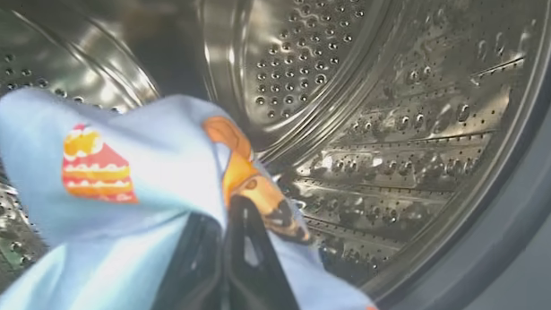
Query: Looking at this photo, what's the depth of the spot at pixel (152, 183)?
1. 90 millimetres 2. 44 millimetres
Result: 1.
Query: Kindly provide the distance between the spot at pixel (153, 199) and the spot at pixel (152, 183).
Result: 3 millimetres
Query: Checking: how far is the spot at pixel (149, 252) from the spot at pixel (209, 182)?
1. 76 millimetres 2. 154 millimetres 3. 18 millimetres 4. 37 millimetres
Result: 3.
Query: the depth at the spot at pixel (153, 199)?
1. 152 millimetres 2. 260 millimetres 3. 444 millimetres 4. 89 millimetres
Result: 4.
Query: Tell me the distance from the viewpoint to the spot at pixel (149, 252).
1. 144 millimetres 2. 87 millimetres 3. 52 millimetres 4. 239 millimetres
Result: 2.
